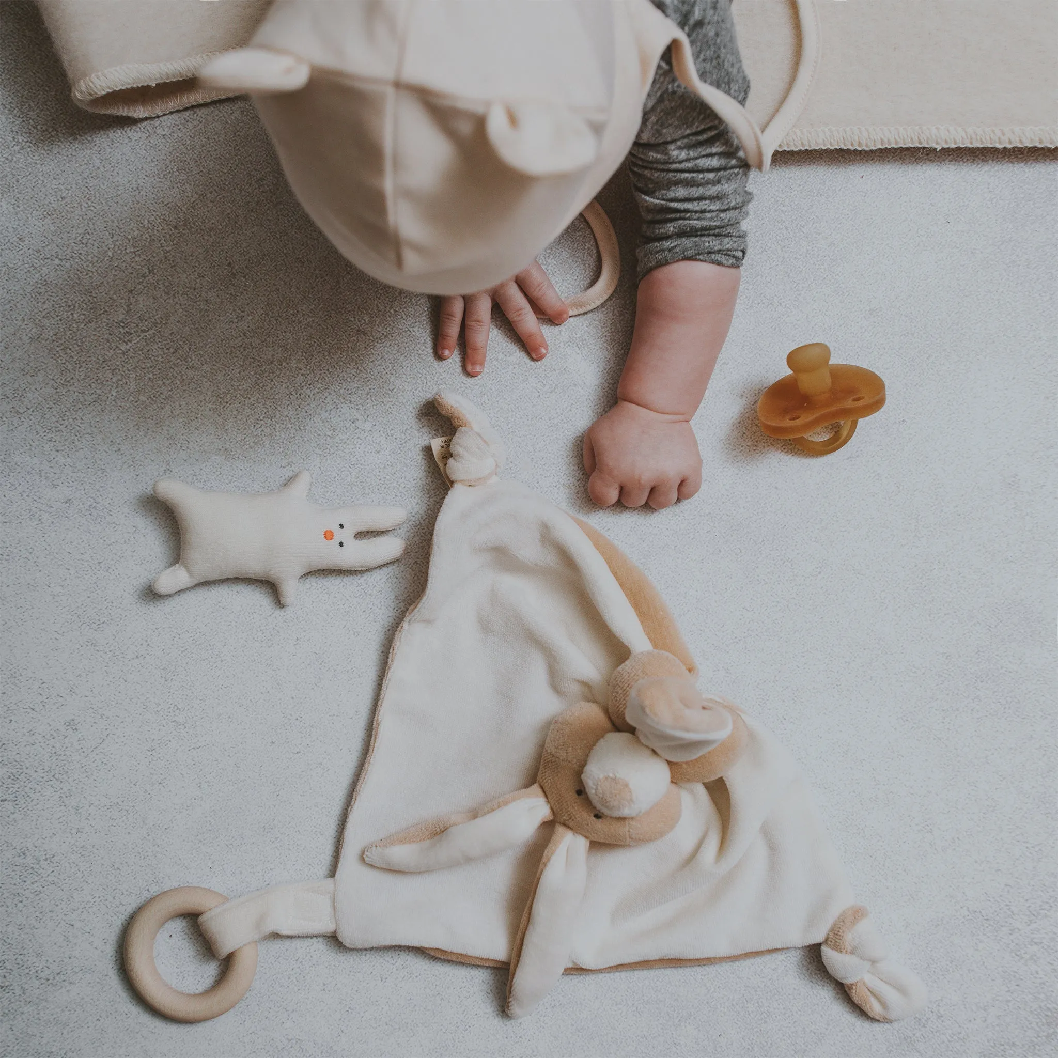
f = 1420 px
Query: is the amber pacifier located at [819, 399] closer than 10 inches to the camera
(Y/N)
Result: N.
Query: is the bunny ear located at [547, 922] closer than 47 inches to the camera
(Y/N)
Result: Y.
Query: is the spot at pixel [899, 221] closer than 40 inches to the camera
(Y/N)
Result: Y.
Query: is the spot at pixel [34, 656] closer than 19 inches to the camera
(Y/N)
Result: N.
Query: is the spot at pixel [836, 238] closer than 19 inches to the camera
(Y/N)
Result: N.
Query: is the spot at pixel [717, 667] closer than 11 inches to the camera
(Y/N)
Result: N.
